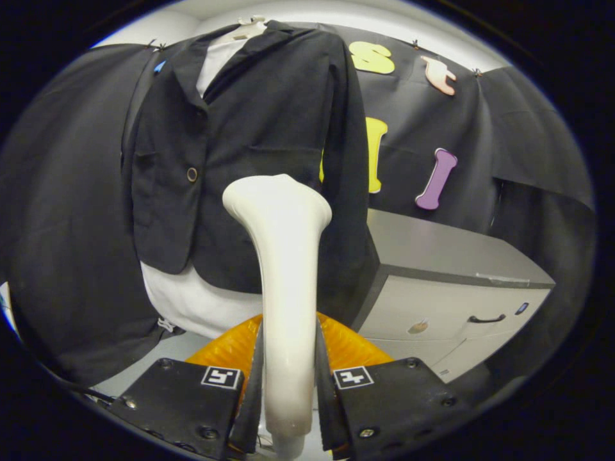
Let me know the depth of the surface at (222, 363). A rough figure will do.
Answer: The distance from the camera to the surface at (222, 363) is 7 cm.
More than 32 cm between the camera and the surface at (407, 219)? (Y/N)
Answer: Y.
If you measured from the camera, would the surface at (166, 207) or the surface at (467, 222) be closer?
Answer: Looking at the surface at (166, 207) and the surface at (467, 222), what sits nearer the lens is the surface at (166, 207).
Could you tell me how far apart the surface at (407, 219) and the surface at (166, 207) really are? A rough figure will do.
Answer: Measured in 3D, the distance from the surface at (407, 219) to the surface at (166, 207) is 49 cm.
